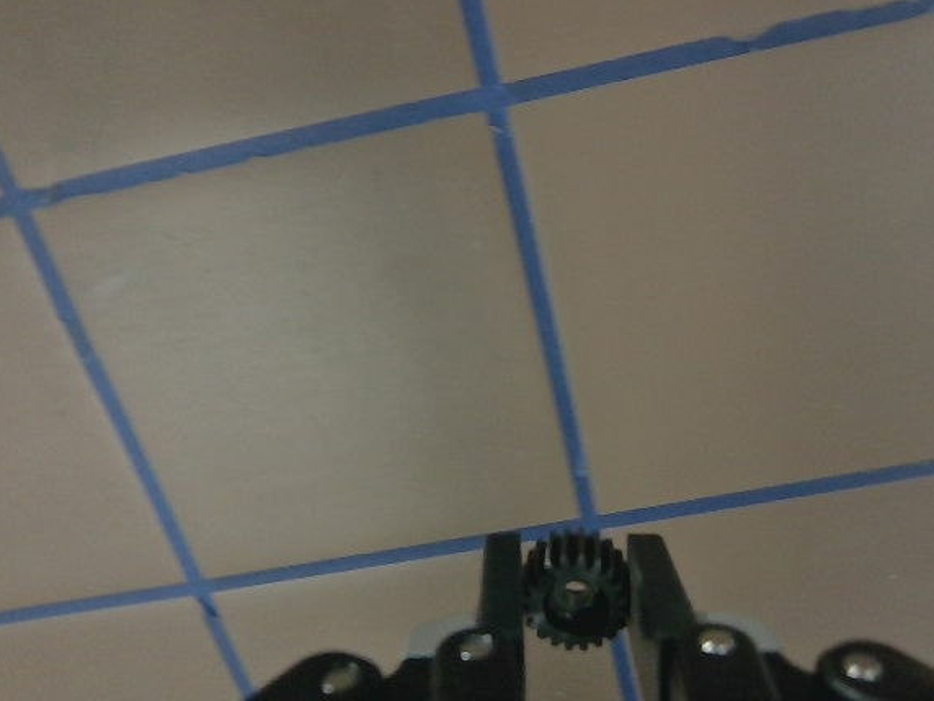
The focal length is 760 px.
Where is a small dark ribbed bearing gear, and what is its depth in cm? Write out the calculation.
Location: (573, 574)
Edge pixels: (575, 533), (575, 646)
Apparent size = 646 - 533 = 113 px
Real size: about 2.1 cm
Distance = focal length * real size / apparent size = 760 * 2.1 / 113 = 14.1 cm
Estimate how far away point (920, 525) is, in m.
0.426
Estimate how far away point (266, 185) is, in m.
0.362
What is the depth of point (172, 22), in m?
0.335
